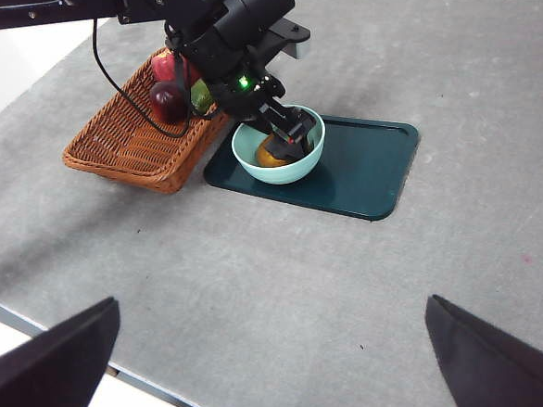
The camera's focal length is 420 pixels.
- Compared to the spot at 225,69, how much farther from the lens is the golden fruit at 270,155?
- 11.1 centimeters.
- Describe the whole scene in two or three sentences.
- A black robot arm with a small green light reaches over a grey tabletop, its gripper at a yellowish-orange object inside a light green bowl. The bowl sits on a dark green tray, next to a brown wicker basket holding red, dark purple and green fruit-like items. Two dark, blurry gripper fingers show at the lower left and right edges of the photo.
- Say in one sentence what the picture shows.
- The picture shows a black robot arm reaching into a light green bowl on a dark tray, beside a wicker basket on a grey table.
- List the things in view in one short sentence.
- In view are a black robot arm, a wicker basket with fruit-like items, a light green bowl holding a yellowish-orange object, a dark tray, a grey table and two blurry gripper fingers.
